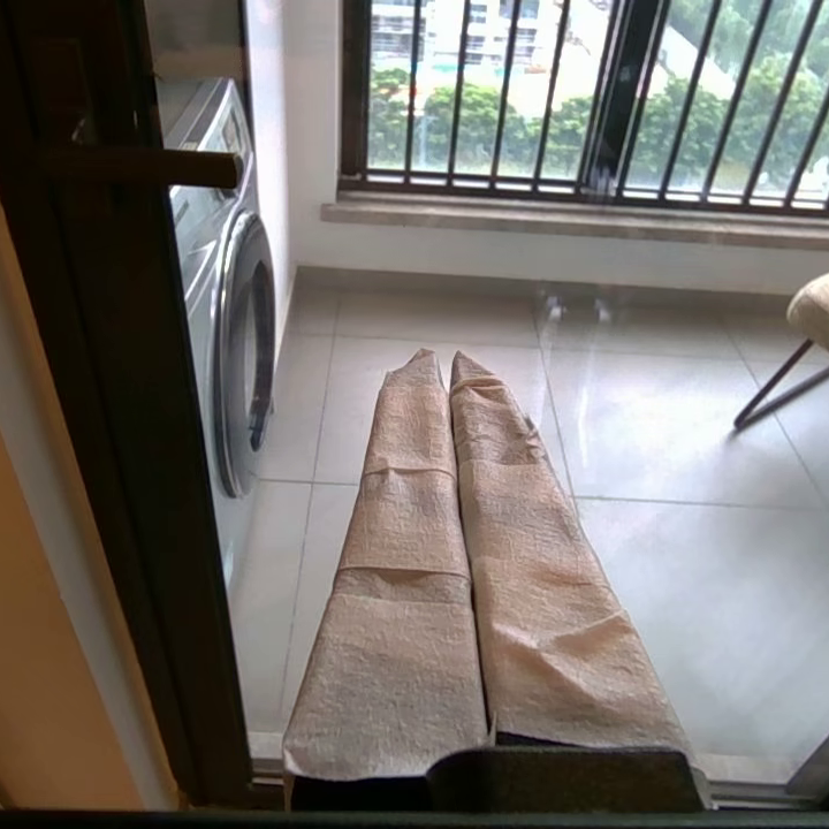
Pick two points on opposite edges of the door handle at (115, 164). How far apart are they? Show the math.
Real size ~ 12.7 cm
Endpoints: (34, 160), (241, 172)
Size in the image = sqrt((241 - 34)**2 + (172 - 160)**2) = 207 px
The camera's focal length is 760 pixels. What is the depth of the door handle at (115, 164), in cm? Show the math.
Depth = focal length * real size / size in the image = 760 * 12.7 / 207 = 46.6 cm
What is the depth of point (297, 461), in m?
1.697
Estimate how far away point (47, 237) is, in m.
0.535
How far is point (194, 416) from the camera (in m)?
0.653
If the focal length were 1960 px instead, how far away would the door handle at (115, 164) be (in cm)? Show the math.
Depth = focal length * real size / size in the image = 1960 * 12.7 / 207 = 120.3 cm
